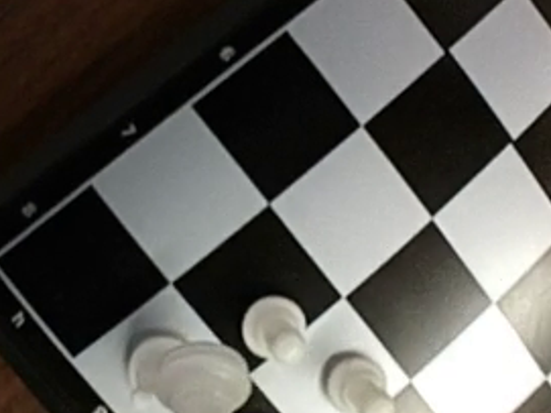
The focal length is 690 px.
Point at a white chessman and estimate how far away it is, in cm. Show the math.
Pixel: (273, 324)
Endpoints: (242, 329), (303, 329)
Size in the image = 303 - 242 = 61 px
True size ≈ 1.5 cm
Distance from the camera = focal length · true size / size in the image = 690 · 1.5 / 61 = 17.0 cm
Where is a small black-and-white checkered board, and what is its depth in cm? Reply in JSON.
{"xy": [454, 145], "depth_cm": 17.5}
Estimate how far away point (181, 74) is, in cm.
17.1
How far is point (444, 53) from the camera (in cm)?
17.7
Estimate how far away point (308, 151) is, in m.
0.172
